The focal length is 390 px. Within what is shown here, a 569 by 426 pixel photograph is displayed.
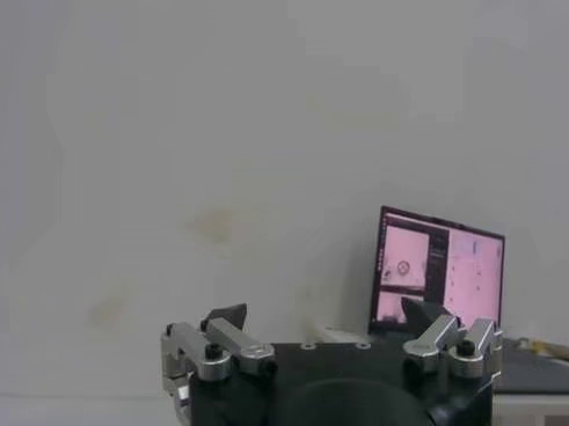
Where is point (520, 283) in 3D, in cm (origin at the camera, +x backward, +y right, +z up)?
(-93.7, 60.5, -17.9)

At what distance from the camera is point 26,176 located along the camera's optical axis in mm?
624

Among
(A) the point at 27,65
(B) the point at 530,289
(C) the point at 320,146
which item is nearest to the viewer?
(A) the point at 27,65

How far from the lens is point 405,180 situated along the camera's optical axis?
836 millimetres

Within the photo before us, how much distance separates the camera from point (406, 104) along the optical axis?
2.747ft

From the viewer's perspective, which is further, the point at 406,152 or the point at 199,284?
the point at 406,152

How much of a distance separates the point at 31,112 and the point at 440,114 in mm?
796

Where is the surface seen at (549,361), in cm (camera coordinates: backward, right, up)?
(-71.7, 52.5, -29.4)

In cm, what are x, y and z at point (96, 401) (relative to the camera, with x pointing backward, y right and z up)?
(-62.4, -29.7, -29.9)

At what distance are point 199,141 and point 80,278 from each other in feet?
0.99

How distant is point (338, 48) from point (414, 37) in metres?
0.19

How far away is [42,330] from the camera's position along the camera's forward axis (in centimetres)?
62.8

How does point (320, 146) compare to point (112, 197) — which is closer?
point (112, 197)

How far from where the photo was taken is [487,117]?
905 mm

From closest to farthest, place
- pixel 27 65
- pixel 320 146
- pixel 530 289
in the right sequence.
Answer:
pixel 27 65, pixel 320 146, pixel 530 289

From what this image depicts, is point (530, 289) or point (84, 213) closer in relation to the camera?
point (84, 213)

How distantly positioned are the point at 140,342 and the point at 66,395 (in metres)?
0.13

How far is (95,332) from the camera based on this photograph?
65.1 cm

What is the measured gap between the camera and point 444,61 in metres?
0.87

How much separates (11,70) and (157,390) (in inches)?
22.38

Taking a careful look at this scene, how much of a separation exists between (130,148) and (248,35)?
305 mm

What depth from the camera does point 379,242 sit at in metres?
0.74

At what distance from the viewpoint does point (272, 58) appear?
0.75 metres
